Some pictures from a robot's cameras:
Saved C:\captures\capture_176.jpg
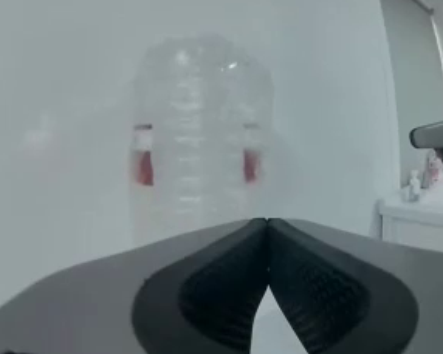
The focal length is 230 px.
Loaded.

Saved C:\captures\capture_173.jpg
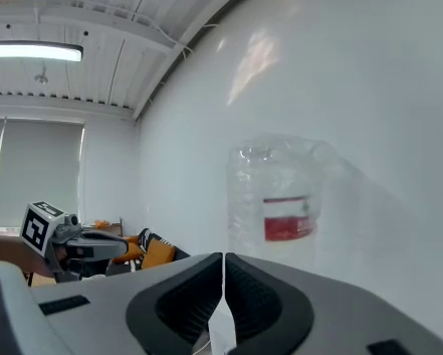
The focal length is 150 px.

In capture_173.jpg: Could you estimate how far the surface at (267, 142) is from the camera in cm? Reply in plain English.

The surface at (267, 142) sits 36.9 cm from the camera.

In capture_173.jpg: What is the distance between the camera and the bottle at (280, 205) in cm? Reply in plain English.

By my estimate, the bottle at (280, 205) is 32.4 cm from the camera.

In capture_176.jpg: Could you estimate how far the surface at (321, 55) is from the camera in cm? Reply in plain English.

The depth of the surface at (321, 55) is 78.5 cm.

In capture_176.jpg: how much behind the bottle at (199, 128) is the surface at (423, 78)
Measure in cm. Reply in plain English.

The front-to-back separation from the bottle at (199, 128) back to the surface at (423, 78) is 102.1 cm.

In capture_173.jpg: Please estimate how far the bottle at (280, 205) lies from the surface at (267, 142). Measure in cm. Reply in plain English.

The direct distance between the bottle at (280, 205) and the surface at (267, 142) works out to 15.9 cm.

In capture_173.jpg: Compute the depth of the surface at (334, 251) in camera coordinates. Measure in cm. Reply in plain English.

The surface at (334, 251) sits 43.9 cm from the camera.

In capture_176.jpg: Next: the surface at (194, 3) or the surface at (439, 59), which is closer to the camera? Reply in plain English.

Depth-wise, of the surface at (194, 3) and the surface at (439, 59), the nearer is the surface at (194, 3).

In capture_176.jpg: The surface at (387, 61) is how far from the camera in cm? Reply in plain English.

The surface at (387, 61) has a depth from the camera of 95.1 cm.

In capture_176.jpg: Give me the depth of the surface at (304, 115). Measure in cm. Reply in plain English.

The range from the camera to the surface at (304, 115) is 78.7 cm.

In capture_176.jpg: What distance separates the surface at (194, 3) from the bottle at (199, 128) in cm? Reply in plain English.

Taking depth into account, the surface at (194, 3) and the bottle at (199, 128) are 52.3 cm apart.

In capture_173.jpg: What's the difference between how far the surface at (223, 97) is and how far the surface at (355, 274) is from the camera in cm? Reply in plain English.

The difference in camera distance, the surface at (223, 97) minus the surface at (355, 274), is 57.5 cm.

